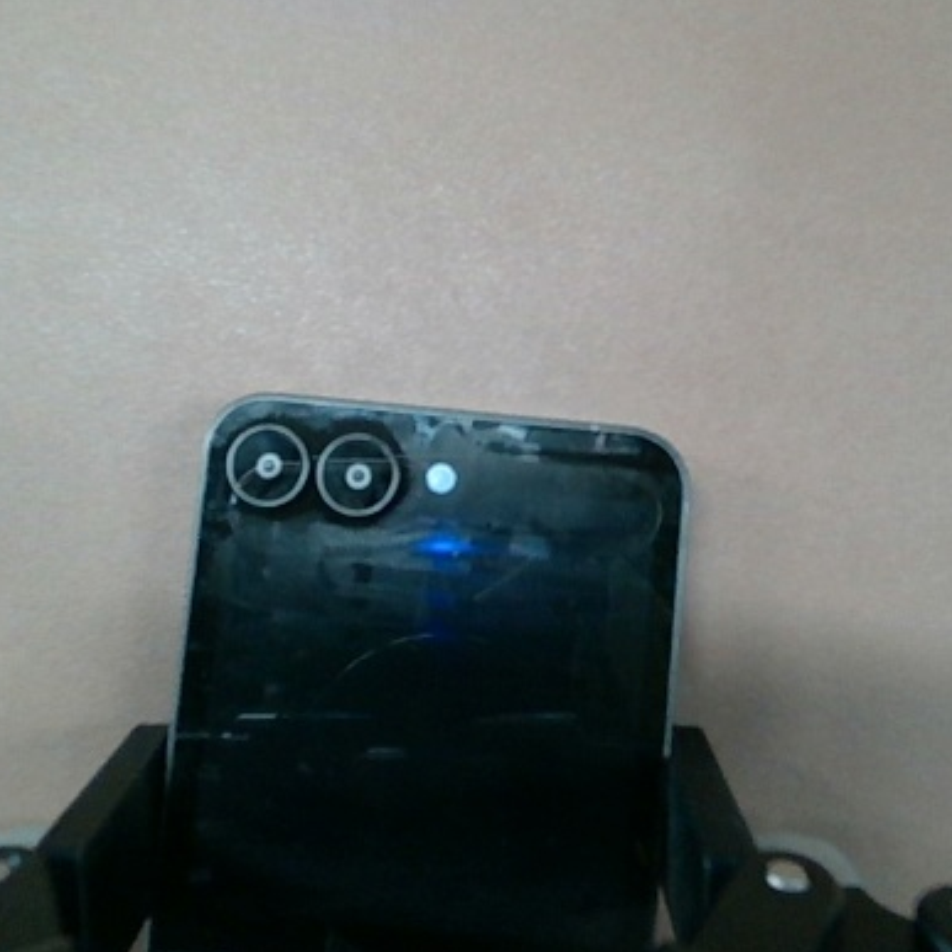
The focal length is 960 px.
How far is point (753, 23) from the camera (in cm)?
16.2
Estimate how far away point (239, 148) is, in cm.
16.0
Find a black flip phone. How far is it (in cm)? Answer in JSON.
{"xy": [419, 739], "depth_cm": 13.8}
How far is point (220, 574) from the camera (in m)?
0.139
